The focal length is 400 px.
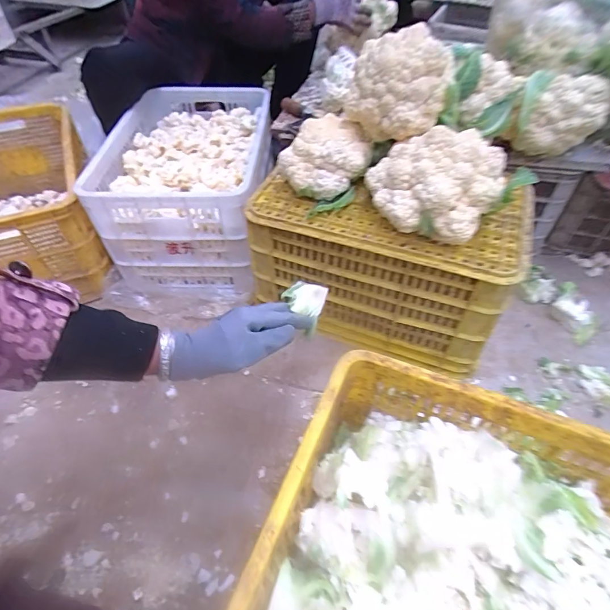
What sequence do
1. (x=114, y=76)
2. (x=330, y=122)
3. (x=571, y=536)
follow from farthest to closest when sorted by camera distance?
(x=114, y=76), (x=330, y=122), (x=571, y=536)

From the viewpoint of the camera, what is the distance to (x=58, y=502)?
2.278 ft

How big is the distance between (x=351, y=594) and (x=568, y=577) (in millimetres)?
257

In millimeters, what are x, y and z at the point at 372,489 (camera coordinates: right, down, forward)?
(85, 234, 501)

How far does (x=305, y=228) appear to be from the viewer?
727 millimetres

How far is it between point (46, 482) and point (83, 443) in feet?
0.27

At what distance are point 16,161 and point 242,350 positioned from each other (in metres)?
1.15

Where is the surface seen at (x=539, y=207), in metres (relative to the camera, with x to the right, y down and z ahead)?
(0.584, -0.243, 0.984)

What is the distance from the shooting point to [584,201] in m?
1.01

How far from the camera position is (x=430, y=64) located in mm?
654

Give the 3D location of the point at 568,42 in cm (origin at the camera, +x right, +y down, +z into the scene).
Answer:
(52.7, -52.4, 79.1)

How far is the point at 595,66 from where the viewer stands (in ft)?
2.52

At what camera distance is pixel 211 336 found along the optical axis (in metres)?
0.46

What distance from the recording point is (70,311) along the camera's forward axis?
16.04 inches

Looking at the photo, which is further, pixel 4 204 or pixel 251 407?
pixel 4 204

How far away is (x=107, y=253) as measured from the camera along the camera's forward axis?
0.92m

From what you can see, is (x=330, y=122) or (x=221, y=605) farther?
(x=330, y=122)

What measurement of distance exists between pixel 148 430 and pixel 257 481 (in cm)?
24.1

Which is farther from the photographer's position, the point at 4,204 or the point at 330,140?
the point at 4,204

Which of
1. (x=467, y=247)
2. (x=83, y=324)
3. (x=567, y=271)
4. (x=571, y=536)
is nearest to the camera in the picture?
(x=83, y=324)

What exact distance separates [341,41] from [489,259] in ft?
2.62

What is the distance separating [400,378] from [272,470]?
1.089ft

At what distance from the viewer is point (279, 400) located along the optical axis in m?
0.81
